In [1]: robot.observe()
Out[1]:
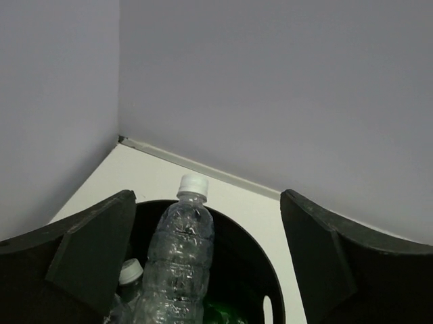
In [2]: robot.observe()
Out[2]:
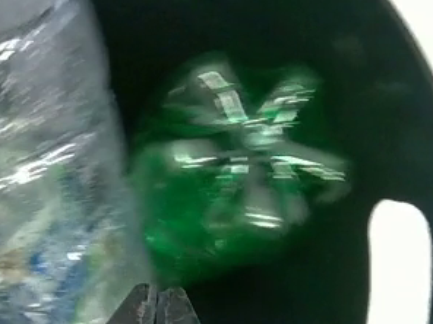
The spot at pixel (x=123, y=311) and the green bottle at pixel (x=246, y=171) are 0.078 m apart.
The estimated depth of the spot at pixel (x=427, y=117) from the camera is 0.159 m.
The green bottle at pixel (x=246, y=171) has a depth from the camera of 0.182 m.
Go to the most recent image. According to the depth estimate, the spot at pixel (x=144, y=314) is 0.113 m from the camera.
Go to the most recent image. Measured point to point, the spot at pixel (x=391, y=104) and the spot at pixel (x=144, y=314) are 0.095 m apart.
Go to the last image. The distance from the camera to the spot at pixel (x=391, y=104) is 0.166 m.
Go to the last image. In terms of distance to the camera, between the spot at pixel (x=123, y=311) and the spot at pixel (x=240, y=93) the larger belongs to the spot at pixel (x=240, y=93).
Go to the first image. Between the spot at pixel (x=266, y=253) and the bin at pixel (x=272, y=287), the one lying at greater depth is the spot at pixel (x=266, y=253).
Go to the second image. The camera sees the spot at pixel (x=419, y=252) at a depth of 0.164 m.
